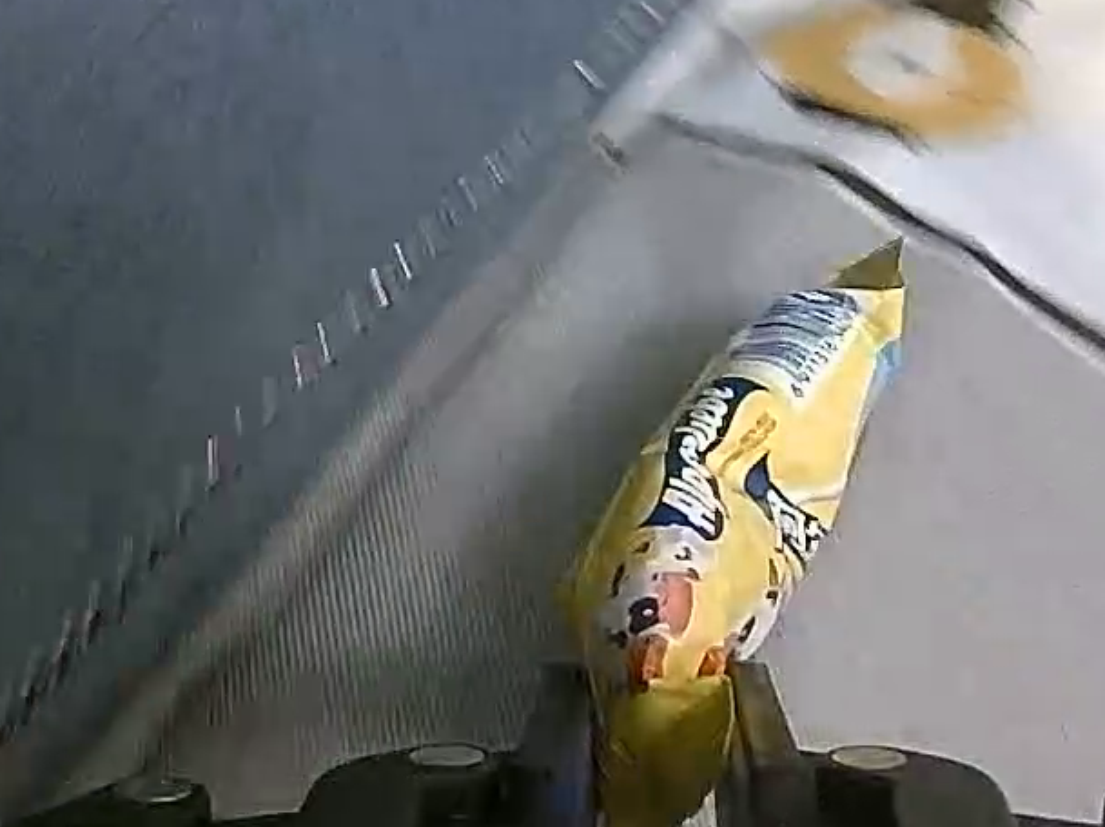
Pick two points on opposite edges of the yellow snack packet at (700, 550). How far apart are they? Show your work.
Actual size ≈ 2.4 cm
Opposite edges: (606, 508), (791, 592)
Apparent size = √((791 − 606)² + (592 − 508)²) = 203 px
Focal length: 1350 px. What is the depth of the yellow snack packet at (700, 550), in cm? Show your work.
Distance = focal length × actual size / apparent size = 1350 × 2.4 / 203 = 16.0 cm
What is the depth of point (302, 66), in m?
0.131
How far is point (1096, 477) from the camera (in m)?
0.250
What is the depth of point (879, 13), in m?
0.322
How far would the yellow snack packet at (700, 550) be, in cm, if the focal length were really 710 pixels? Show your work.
Distance = focal length × actual size / apparent size = 710 × 2.4 / 203 = 8.4 cm
